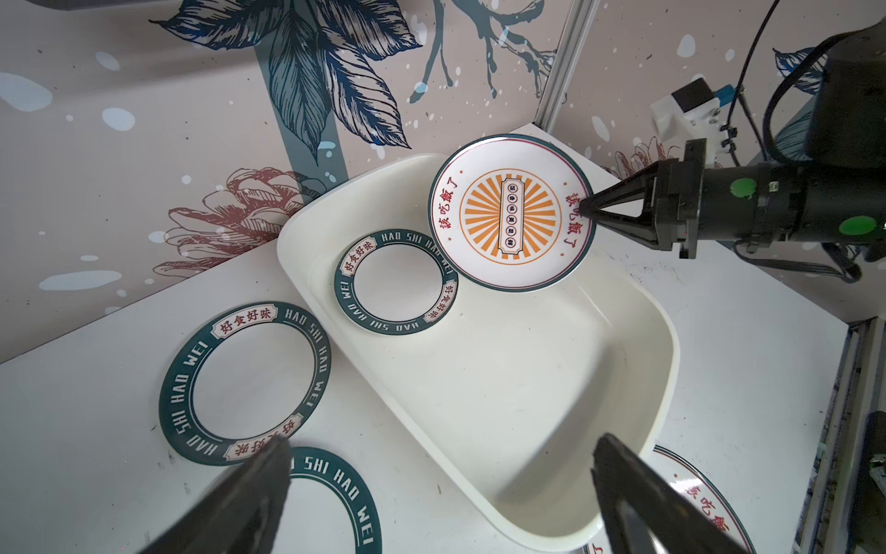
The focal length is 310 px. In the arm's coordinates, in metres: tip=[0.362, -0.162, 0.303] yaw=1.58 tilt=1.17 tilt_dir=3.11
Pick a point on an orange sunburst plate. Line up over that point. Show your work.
Orange sunburst plate: pixel (510, 213)
Going straight down, the gripper lands at: (416, 522)
Gap right in the image: about 0.092 m
Gap up in the image: about 0.245 m
Image right, in the arm's axes = (cos(yaw), sin(yaw)) = (cos(1.58), sin(1.58)) = (-0.009, 1.000)
Image up, in the arm's axes = (-sin(yaw), cos(yaw)) = (-1.000, -0.009)
Move = gap right * image right + gap up * image up = 0.092 * (-0.009, 1.000) + 0.245 * (-1.000, -0.009) = (-0.246, 0.090) m
Target = tip + move = (0.362, -0.162) + (-0.246, 0.090) = (0.116, -0.072) m
Distance to move = sqrt((-0.246)^2 + 0.090^2) = 0.262 m
Already lined up (within 0.02 m)? 0.262 >= 0.02, so no
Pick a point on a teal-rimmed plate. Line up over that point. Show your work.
Teal-rimmed plate: pixel (396, 283)
Going straight down, the gripper lands at: (416, 522)
Gap right in the image: about -0.040 m
Gap up in the image: about 0.265 m
Image right, in the arm's axes = (cos(yaw), sin(yaw)) = (cos(1.58), sin(1.58)) = (-0.009, 1.000)
Image up, in the arm's axes = (-sin(yaw), cos(yaw)) = (-1.000, -0.009)
Move = gap right * image right + gap up * image up = -0.040 * (-0.009, 1.000) + 0.265 * (-1.000, -0.009) = (-0.265, -0.042) m
Target = tip + move = (0.362, -0.162) + (-0.265, -0.042) = (0.097, -0.204) m
Distance to move = sqrt((-0.265)^2 + (-0.042)^2) = 0.268 m
Already lined up (within 0.02 m)? 0.268 >= 0.02, so no
